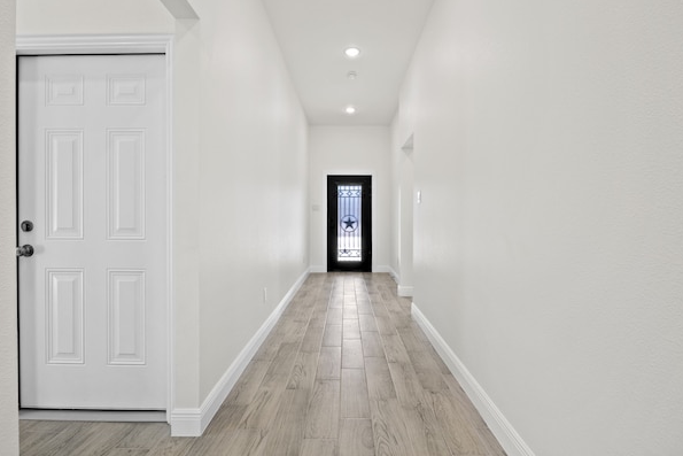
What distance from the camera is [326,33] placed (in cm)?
407

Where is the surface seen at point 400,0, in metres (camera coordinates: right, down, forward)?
(0.49, -1.90, 3.42)

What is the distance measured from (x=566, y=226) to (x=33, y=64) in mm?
2677

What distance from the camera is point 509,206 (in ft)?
5.94

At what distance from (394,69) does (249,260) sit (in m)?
3.19

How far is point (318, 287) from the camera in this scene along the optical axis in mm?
6266

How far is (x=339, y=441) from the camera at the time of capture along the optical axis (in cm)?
194

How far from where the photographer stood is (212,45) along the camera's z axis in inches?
86.4

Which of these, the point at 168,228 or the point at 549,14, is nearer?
the point at 549,14

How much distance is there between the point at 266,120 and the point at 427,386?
258 cm

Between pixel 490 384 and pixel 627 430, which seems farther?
pixel 490 384

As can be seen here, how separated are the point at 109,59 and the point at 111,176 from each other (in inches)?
24.5

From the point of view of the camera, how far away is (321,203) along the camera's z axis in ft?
26.0

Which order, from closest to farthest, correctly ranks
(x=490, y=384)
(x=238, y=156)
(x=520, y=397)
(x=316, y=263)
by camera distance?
(x=520, y=397)
(x=490, y=384)
(x=238, y=156)
(x=316, y=263)

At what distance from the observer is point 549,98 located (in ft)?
4.69

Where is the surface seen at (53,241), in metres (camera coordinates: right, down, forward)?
(-1.54, 0.07, 2.23)

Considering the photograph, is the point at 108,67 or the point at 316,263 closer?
the point at 108,67

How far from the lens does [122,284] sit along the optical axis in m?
2.22

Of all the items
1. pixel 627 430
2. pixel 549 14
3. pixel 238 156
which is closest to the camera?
pixel 627 430

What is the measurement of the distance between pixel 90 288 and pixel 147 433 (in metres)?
0.81

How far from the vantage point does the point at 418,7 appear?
3514mm

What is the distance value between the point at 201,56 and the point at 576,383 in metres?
2.07

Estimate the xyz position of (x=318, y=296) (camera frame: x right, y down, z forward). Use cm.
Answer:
(-31, 92, 553)
